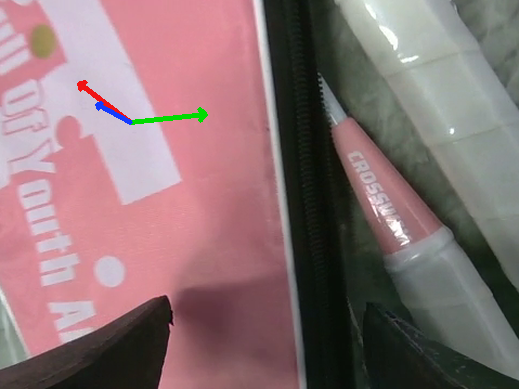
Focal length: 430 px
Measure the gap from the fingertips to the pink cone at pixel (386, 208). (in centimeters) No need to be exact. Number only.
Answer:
5
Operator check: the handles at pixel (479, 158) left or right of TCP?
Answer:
right
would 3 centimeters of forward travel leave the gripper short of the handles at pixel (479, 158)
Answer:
no
